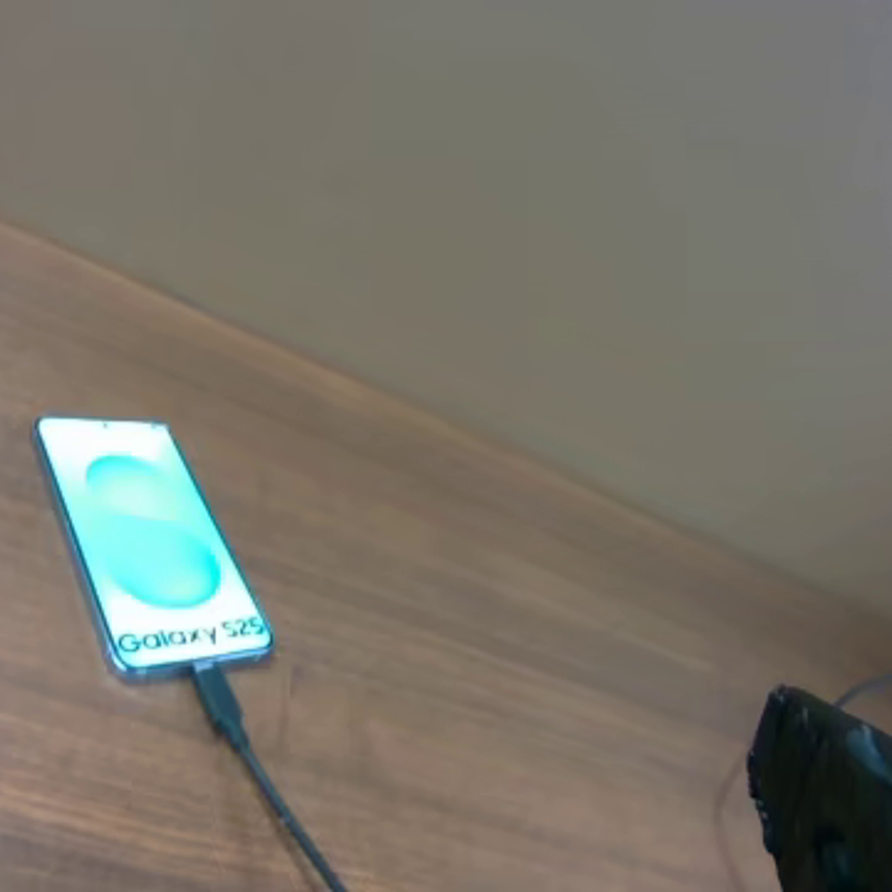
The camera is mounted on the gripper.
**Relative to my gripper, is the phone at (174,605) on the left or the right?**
The phone at (174,605) lies to the gripper's left.

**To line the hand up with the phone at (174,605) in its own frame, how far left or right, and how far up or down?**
To line the gripper up with the phone at (174,605) in its own frame, it should move 8.1 centimeters left and 13.2 centimeters down.

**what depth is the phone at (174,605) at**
The scene depth at the phone at (174,605) is 33.2 centimeters.

